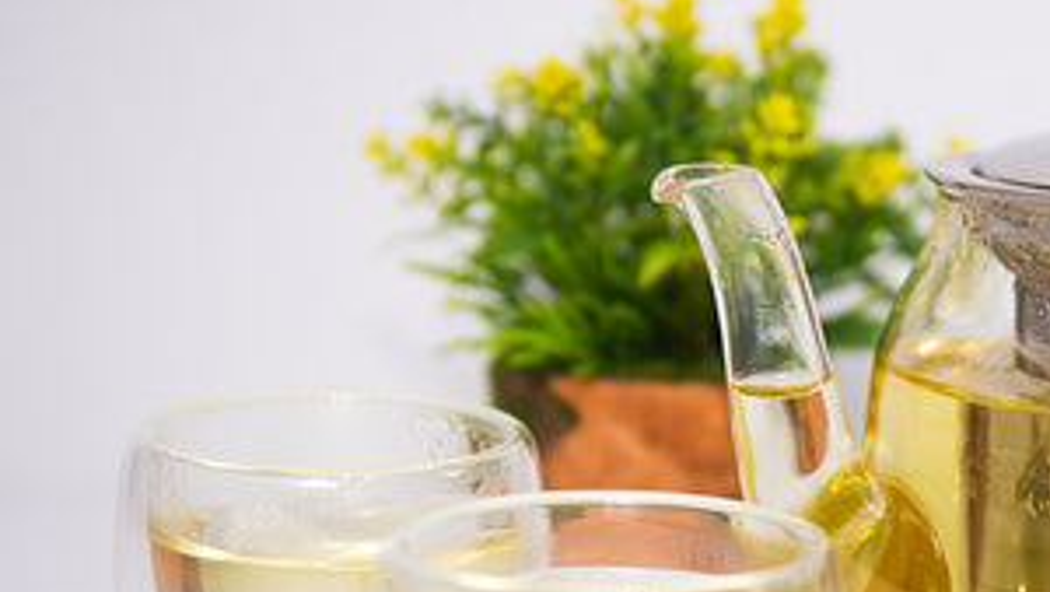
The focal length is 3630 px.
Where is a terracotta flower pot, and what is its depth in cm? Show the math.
Position in the image: (624, 432)
Edges: (495, 401), (729, 453)
Size in the image = √((729 - 495)² + (453 - 401)²) = 240 px
Physical size ≈ 5.3 cm
Depth = focal length · physical size / size in the image = 3630 · 5.3 / 240 = 80.2 cm
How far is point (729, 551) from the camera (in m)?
0.627
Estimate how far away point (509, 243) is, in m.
0.820
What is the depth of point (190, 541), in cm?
64.4
